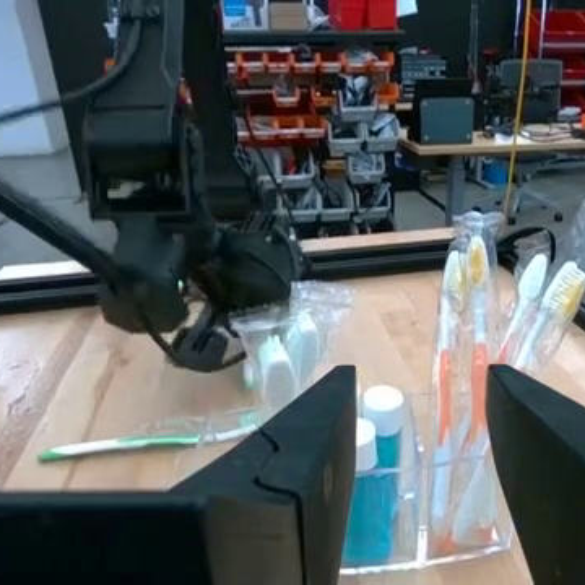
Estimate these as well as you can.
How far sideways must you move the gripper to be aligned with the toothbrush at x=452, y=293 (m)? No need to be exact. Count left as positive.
-0.04
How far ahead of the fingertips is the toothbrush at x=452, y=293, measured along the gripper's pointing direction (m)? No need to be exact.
0.22
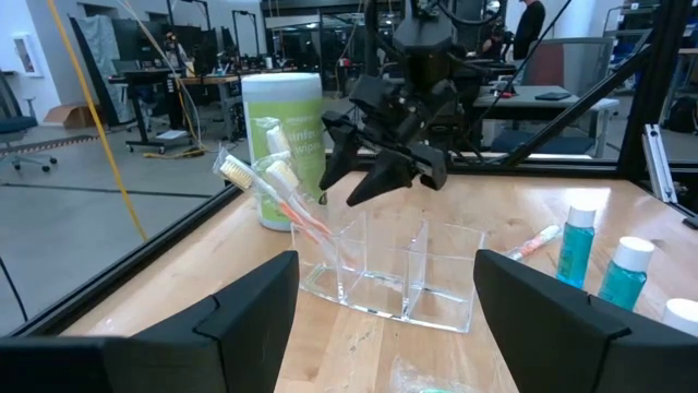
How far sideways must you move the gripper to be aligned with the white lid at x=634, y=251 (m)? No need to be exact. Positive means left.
-0.20
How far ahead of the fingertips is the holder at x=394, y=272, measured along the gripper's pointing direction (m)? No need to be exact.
0.27
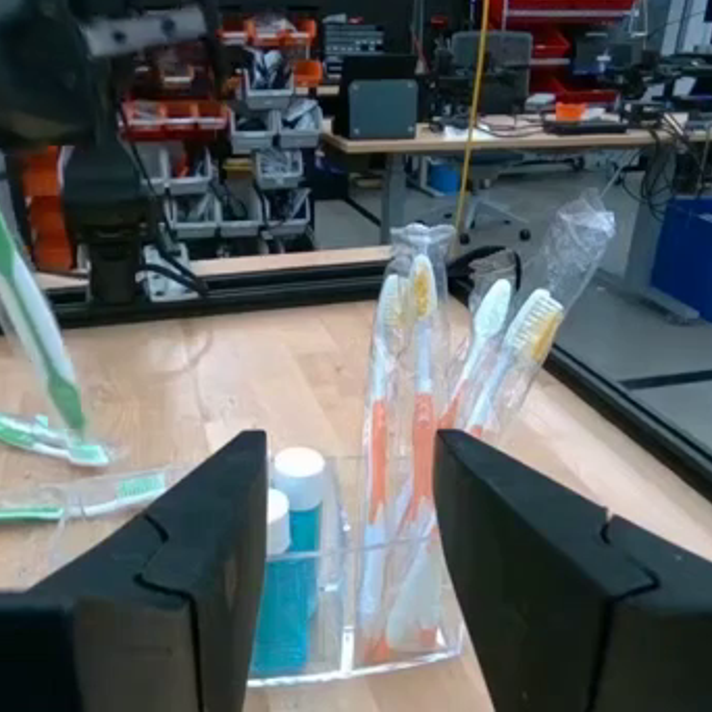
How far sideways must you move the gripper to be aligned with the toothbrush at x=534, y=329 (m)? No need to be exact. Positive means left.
-0.10
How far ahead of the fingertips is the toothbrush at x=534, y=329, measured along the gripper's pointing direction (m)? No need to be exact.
0.18
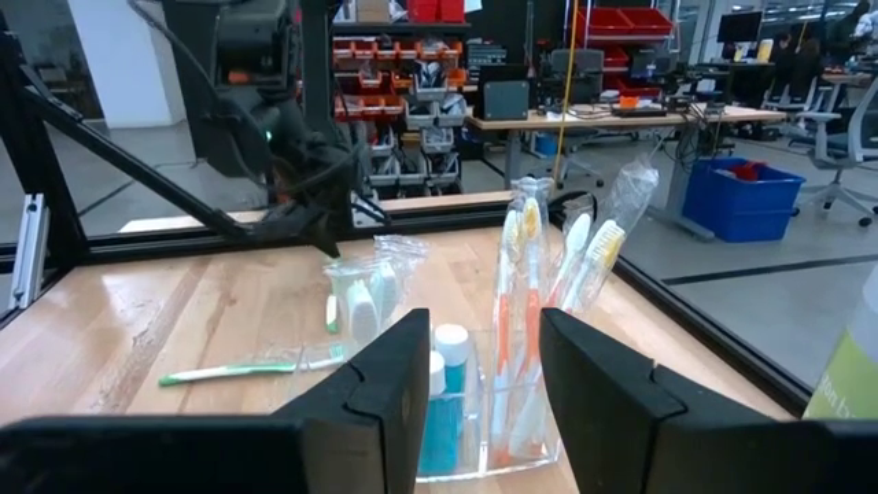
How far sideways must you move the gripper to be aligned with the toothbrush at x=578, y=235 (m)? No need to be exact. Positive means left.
-0.09
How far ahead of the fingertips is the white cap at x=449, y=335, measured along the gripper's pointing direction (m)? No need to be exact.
0.17
